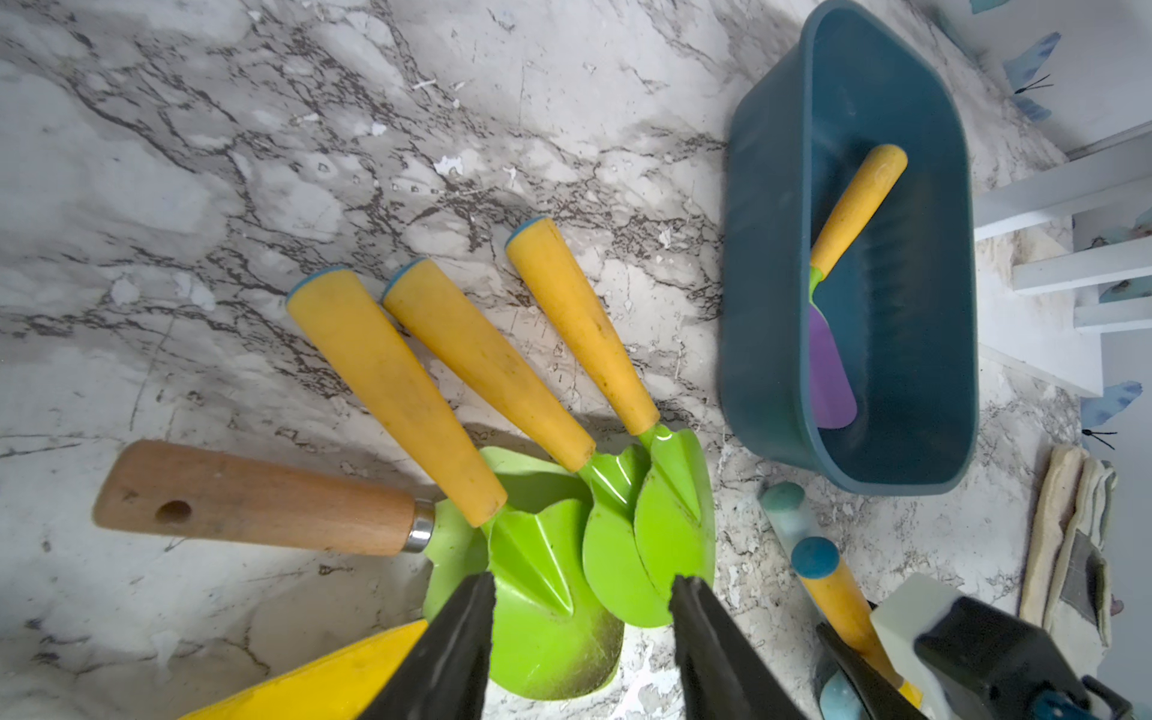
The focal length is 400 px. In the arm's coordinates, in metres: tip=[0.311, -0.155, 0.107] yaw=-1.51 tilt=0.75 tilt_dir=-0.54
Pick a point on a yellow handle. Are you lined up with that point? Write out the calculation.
Yellow handle: pixel (537, 251)
Where the gripper would land if lowered vertically: (499, 529)
Gap right in the picture: about 0.013 m
Gap up in the picture: about 0.105 m
Picture right, in the arm's axes = (cos(yaw), sin(yaw)) = (cos(-1.51), sin(-1.51)) = (0.061, -0.998)
Picture up, in the arm's axes = (-sin(yaw), cos(yaw)) = (0.998, 0.061)
Move = gap right * picture right + gap up * picture up = 0.013 * (0.061, -0.998) + 0.105 * (0.998, 0.061) = (0.106, -0.007) m
Goal = tip + move = (0.311, -0.155) + (0.106, -0.007) = (0.417, -0.162) m
Distance to move = sqrt(0.106^2 + (-0.007)^2) = 0.106 m
Lined up (within 0.02 m)? 0.106 >= 0.02, so no
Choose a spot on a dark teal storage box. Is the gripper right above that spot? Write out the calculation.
Dark teal storage box: pixel (849, 93)
Where the gripper would land if lowered vertically: (499, 529)
Gap right in the picture: about 0.222 m
Gap up in the picture: about 0.238 m
Picture right, in the arm's axes = (cos(yaw), sin(yaw)) = (cos(-1.51), sin(-1.51)) = (0.061, -0.998)
Picture up, in the arm's axes = (-sin(yaw), cos(yaw)) = (0.998, 0.061)
Move = gap right * picture right + gap up * picture up = 0.222 * (0.061, -0.998) + 0.238 * (0.998, 0.061) = (0.251, -0.207) m
Goal = tip + move = (0.311, -0.155) + (0.251, -0.207) = (0.562, -0.362) m
Distance to move = sqrt(0.251^2 + (-0.207)^2) = 0.325 m
Lined up (within 0.02 m)? 0.325 >= 0.02, so no
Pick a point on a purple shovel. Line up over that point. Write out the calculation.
Purple shovel: pixel (834, 401)
Where the gripper would land if lowered vertically: (499, 529)
Gap right in the picture: about 0.223 m
Gap up in the picture: about 0.051 m
Picture right, in the arm's axes = (cos(yaw), sin(yaw)) = (cos(-1.51), sin(-1.51)) = (0.061, -0.998)
Picture up, in the arm's axes = (-sin(yaw), cos(yaw)) = (0.998, 0.061)
Move = gap right * picture right + gap up * picture up = 0.223 * (0.061, -0.998) + 0.051 * (0.998, 0.061) = (0.065, -0.219) m
Goal = tip + move = (0.311, -0.155) + (0.065, -0.219) = (0.376, -0.374) m
Distance to move = sqrt(0.065^2 + (-0.219)^2) = 0.228 m
Lined up before the move (within 0.02 m)? 0.228 >= 0.02, so no
